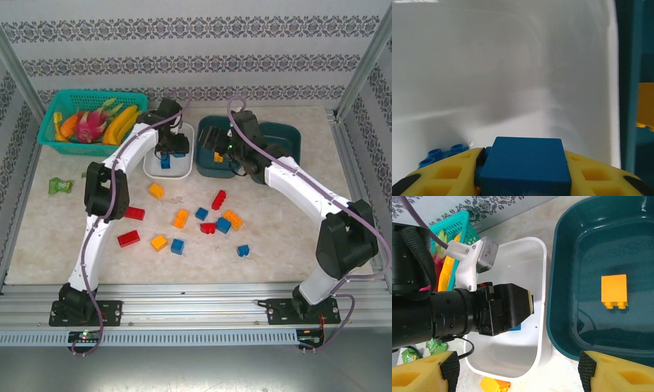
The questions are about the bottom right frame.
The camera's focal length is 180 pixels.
Q: Looking down the gripper's axis, how far ahead of the tips is the single orange lego @ (614, 289) (cm)? Round it.
A: 15 centimeters
Q: left/right distance from the fingertips to the single orange lego @ (614, 289)
Give it in cm. Round it.
A: right by 13 centimeters
